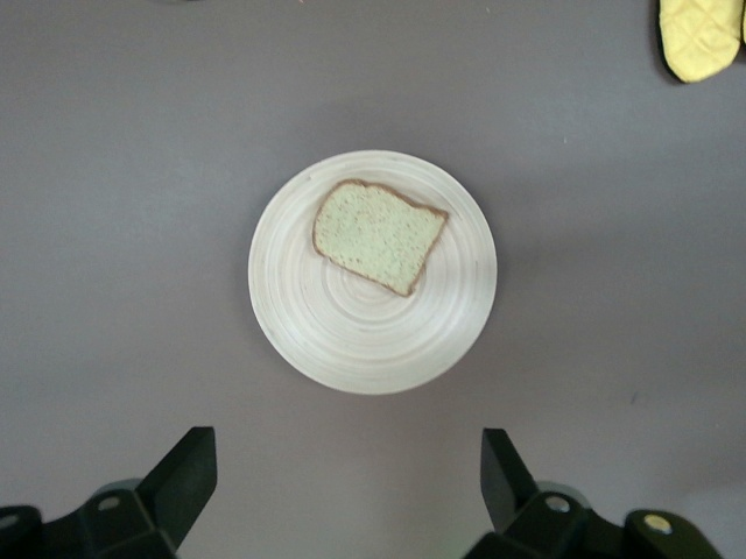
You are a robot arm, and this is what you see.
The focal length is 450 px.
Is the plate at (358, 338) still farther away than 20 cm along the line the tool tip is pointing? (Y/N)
Y
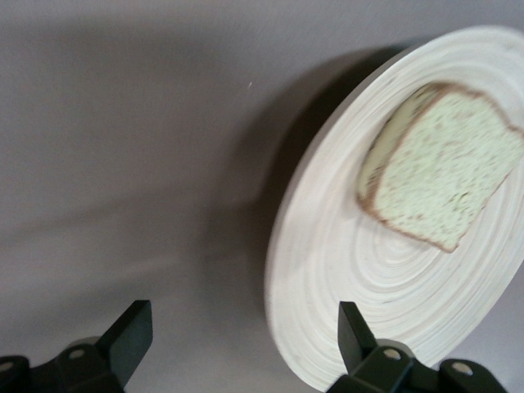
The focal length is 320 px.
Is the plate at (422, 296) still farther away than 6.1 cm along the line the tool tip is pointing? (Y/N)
Y
